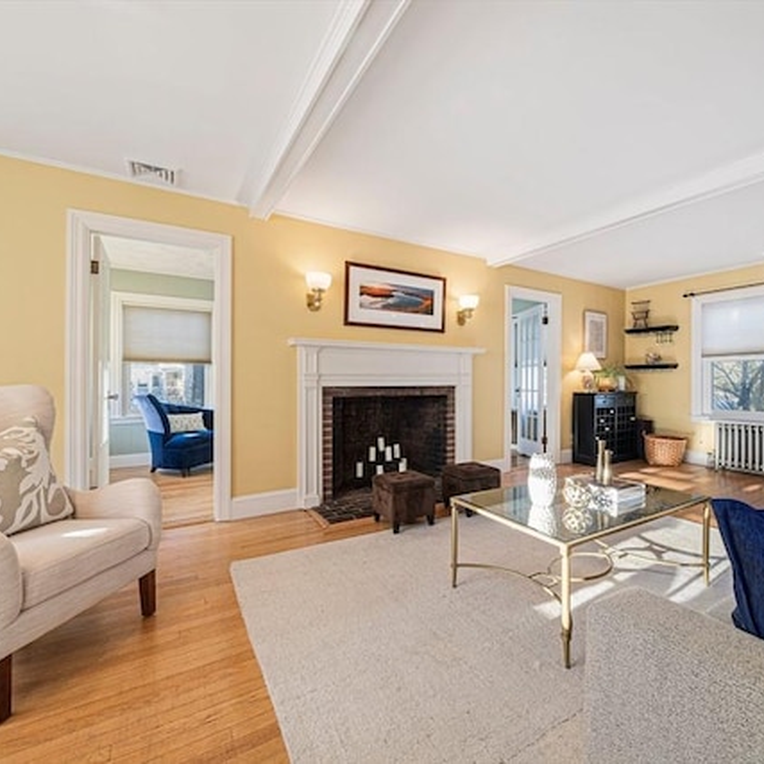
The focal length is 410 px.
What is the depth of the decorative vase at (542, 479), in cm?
237.7
